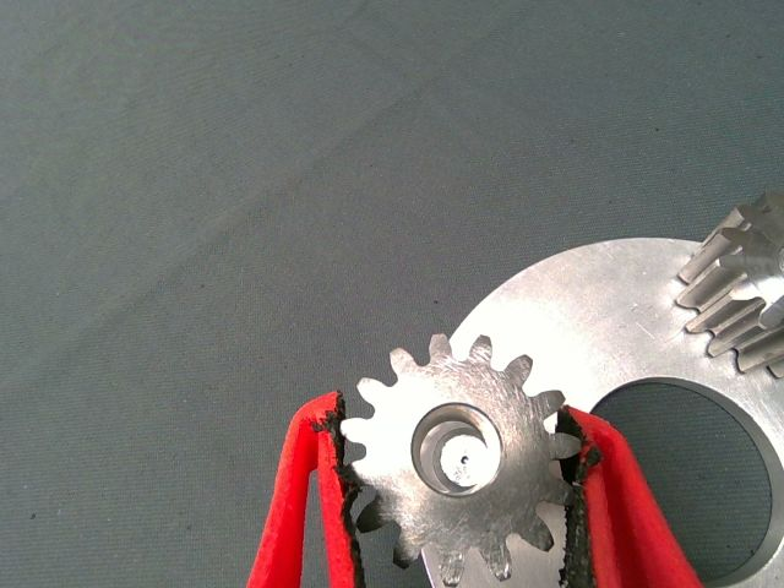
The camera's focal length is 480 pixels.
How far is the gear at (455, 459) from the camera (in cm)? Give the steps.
Real span ≈ 3.8 cm
Edges: (355, 476), (575, 439)
Apparent span = √((575 − 355)² + (476 − 439)²) = 223 px
Depth = focal length × real span ÷ apparent span = 480 × 3.8 ÷ 223 = 8.2 cm
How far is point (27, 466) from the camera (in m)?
0.15
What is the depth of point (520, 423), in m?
0.08
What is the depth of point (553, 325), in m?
0.14
